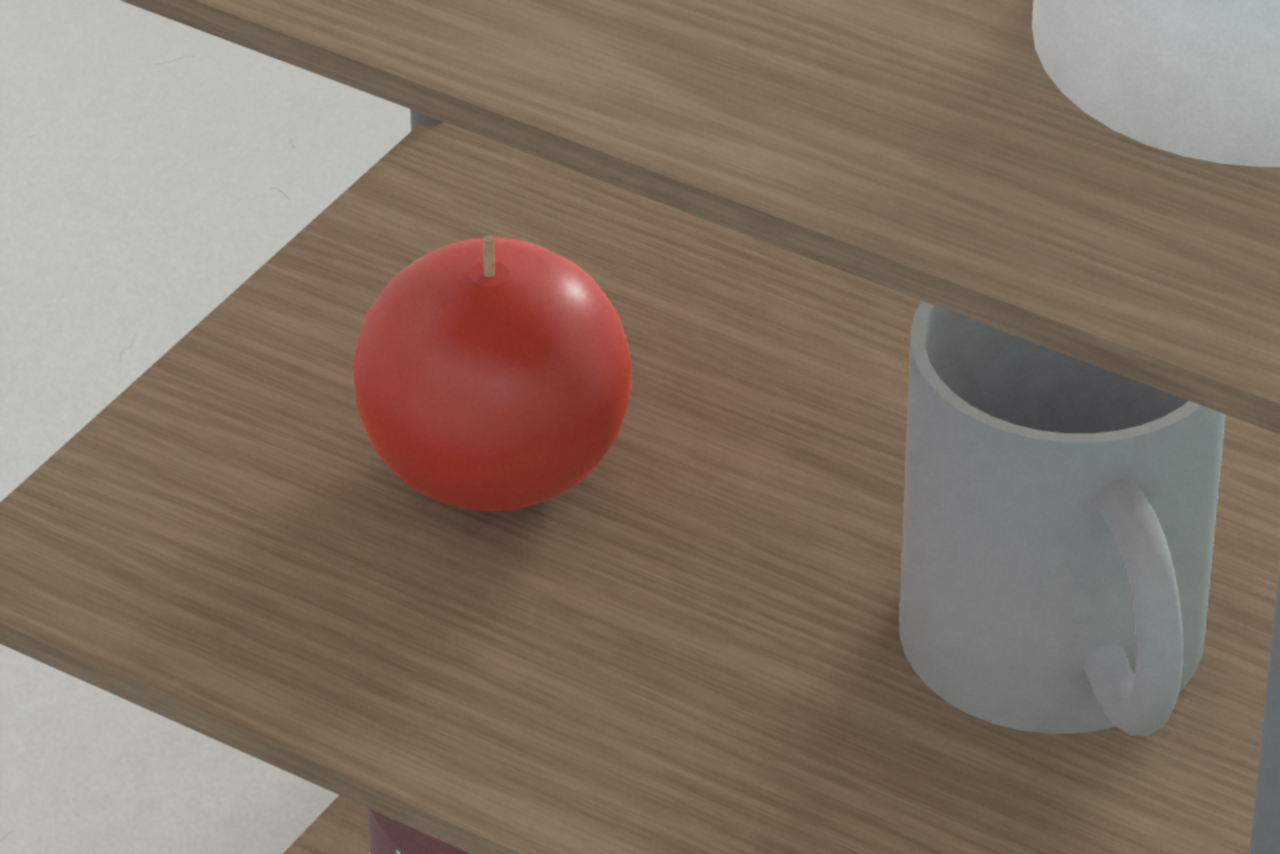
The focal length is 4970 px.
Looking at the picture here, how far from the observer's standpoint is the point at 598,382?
1150 mm

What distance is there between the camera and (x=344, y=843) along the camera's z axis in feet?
4.522

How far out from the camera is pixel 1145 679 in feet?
3.489

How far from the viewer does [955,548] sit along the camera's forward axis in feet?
3.603

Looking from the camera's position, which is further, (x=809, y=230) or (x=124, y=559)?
(x=124, y=559)

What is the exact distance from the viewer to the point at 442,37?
0.983 m

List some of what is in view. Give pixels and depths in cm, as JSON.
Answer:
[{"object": "mug", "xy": [1051, 532], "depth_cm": 108.2}]

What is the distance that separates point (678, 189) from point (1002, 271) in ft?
0.218

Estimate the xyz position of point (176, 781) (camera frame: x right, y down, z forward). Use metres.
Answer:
(-0.131, 0.100, 1.408)

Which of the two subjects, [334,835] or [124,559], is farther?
[334,835]

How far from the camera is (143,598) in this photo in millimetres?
1156

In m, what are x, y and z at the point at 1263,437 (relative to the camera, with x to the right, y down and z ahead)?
(0.150, 0.003, 1.199)

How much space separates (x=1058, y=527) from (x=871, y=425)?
0.130 meters

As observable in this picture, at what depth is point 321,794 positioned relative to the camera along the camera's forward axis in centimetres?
140.3

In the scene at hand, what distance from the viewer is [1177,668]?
1.062m

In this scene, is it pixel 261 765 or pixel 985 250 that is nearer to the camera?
pixel 985 250

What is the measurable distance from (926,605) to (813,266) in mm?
157
